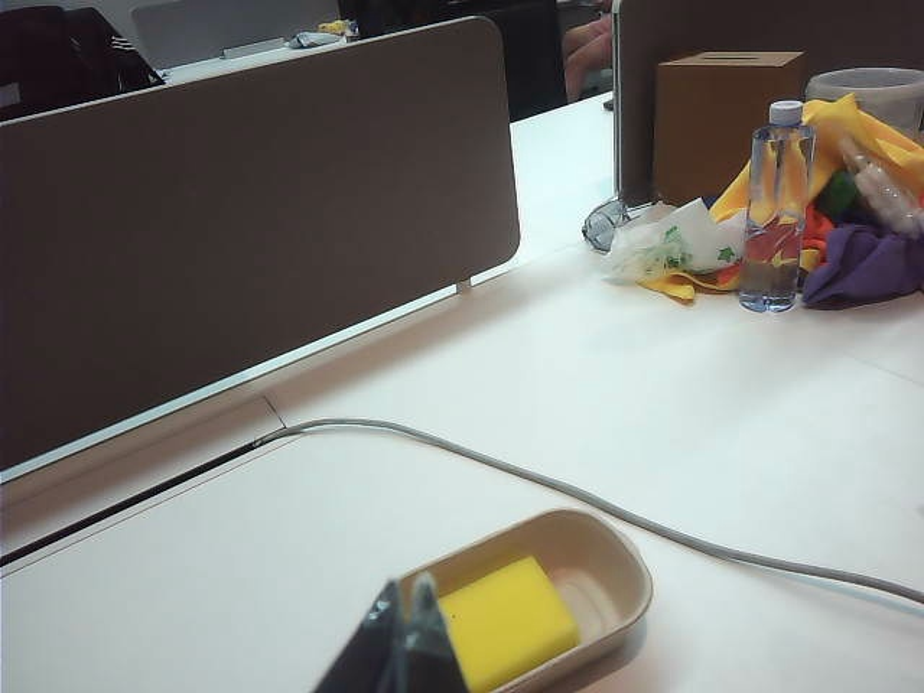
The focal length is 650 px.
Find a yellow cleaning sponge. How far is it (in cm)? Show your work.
Position in the image: (506, 622)
Opposite edges: (456, 650), (559, 595)
Size in the image = sqrt((559 - 456)**2 + (650 - 595)**2) = 117 px
Physical size ~ 8.1 cm
Distance = focal length * physical size / size in the image = 650 * 8.1 / 117 = 45.0 cm
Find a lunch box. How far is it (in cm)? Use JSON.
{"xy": [624, 571], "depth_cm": 47.8}
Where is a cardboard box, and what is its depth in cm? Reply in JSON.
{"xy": [722, 117], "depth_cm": 92.2}
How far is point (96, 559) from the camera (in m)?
0.594
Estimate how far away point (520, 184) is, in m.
1.389
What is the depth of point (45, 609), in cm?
54.9
